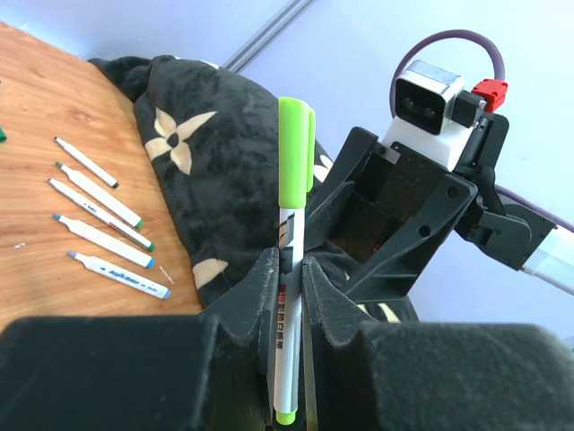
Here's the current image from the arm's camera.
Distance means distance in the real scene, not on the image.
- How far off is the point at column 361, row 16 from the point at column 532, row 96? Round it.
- about 39 cm
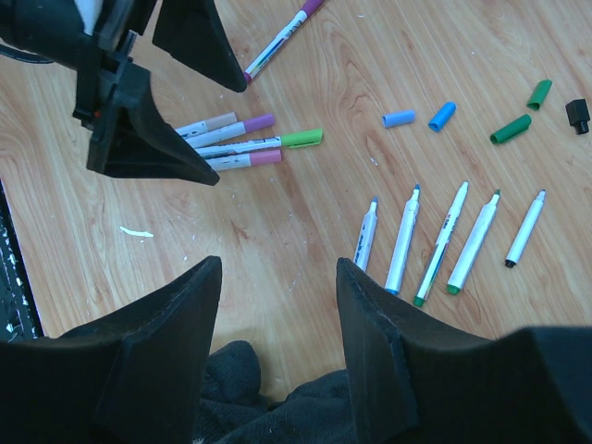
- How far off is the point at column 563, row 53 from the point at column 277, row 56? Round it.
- about 30 cm
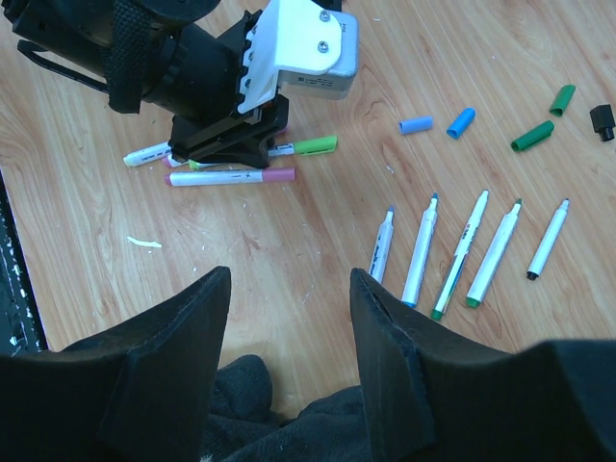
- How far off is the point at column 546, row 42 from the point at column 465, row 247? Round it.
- about 24 cm
